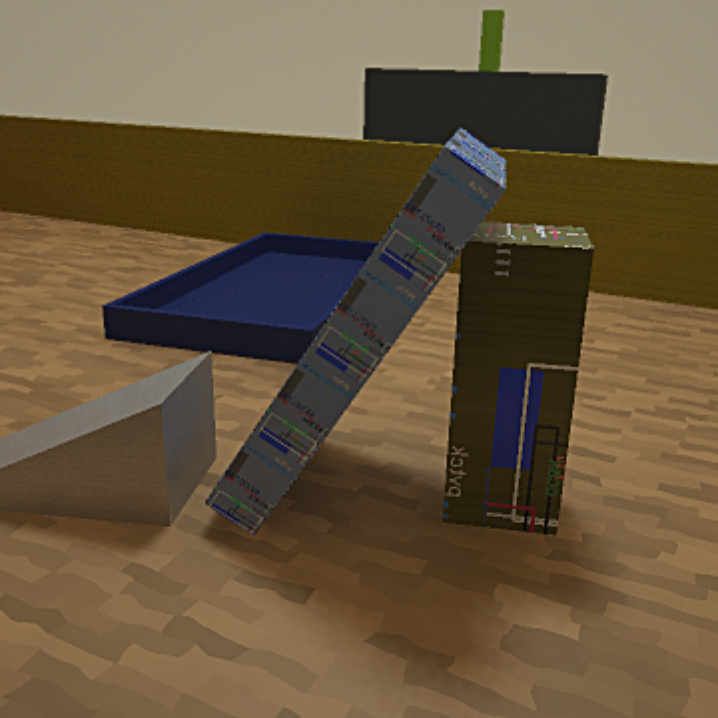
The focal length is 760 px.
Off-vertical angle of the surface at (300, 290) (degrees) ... 90
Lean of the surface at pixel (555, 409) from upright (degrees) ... 0
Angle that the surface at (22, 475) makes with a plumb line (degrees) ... 0
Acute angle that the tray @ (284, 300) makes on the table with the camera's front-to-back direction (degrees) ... 16
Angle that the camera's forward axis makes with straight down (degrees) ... 69
